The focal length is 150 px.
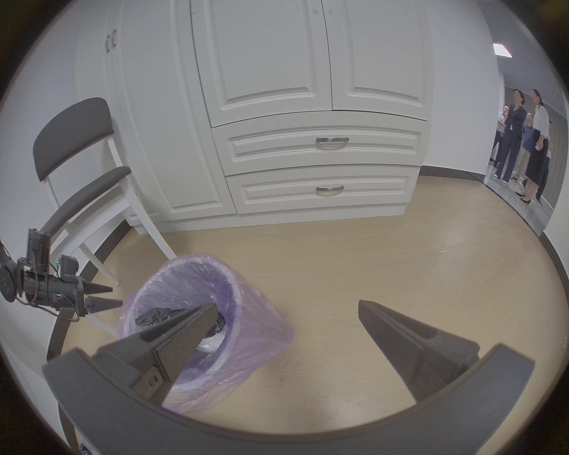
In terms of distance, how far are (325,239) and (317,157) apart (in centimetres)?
31.4

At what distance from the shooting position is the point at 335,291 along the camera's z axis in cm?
43.0

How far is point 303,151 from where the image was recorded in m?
0.486

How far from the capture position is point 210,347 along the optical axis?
0.766 ft

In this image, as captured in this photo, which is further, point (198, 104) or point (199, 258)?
point (198, 104)

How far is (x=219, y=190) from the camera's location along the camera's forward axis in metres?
0.592

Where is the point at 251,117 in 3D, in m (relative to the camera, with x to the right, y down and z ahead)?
(-0.105, -0.350, 0.420)

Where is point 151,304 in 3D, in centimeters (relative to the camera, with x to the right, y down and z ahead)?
(-25.7, 14.7, 21.7)

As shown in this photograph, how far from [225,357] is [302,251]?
0.459 m

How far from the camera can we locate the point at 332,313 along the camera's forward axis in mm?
380

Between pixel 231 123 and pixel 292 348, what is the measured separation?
0.684 metres

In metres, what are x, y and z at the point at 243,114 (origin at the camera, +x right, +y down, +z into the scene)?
(-0.131, -0.361, 0.411)

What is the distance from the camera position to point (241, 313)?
18.5 centimetres

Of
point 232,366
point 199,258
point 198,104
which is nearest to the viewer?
point 232,366

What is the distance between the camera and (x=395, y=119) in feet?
1.253

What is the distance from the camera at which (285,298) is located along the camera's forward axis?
0.436 metres

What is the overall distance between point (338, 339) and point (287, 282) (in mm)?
227

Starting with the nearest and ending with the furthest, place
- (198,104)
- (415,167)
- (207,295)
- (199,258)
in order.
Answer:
(199,258)
(207,295)
(198,104)
(415,167)

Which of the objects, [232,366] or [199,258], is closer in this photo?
[232,366]

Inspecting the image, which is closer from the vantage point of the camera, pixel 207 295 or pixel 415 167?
pixel 207 295

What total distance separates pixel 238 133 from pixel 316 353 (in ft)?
2.215

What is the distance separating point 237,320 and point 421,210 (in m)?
0.980

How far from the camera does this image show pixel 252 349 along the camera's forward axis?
6.72 inches
